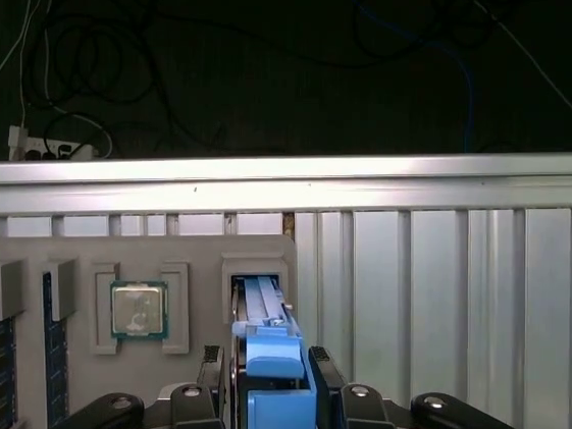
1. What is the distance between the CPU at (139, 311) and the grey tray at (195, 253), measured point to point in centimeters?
The straight-line distance between the CPU at (139, 311) and the grey tray at (195, 253) is 5.1 centimeters.
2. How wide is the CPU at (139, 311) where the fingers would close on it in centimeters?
In reality, the CPU at (139, 311) is 3.6 centimeters wide.
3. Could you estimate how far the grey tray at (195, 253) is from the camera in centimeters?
The camera is separated from the grey tray at (195, 253) by 27.0 centimeters.
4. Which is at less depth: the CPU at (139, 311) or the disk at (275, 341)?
Depth-wise, of the CPU at (139, 311) and the disk at (275, 341), the nearer is the disk.
